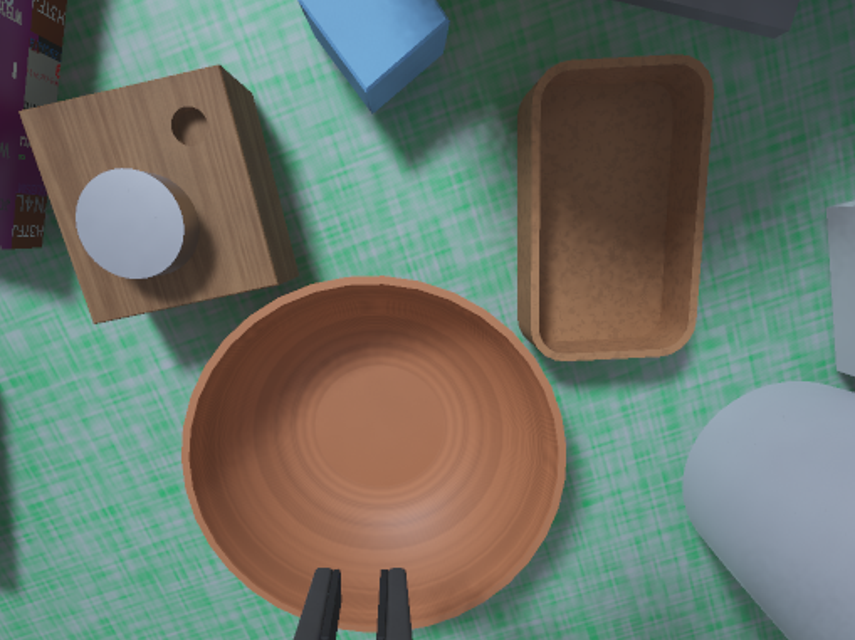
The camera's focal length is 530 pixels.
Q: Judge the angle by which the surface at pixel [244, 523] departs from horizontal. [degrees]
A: 63 degrees.
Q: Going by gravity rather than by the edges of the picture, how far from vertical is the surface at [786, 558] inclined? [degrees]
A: 1 degree.
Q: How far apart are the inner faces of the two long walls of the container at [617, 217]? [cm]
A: 6 cm.
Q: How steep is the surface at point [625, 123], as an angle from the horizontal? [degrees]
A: 0 degrees.
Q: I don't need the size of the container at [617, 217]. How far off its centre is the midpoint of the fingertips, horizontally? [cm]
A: 13 cm.
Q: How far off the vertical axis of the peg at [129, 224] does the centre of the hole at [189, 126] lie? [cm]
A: 4 cm.
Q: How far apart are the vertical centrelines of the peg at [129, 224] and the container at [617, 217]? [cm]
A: 18 cm.
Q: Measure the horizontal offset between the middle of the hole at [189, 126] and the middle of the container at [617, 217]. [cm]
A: 16 cm.
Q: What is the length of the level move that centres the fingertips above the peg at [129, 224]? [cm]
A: 12 cm.
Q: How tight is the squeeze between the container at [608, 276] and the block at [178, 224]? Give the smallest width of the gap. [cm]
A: 10 cm.
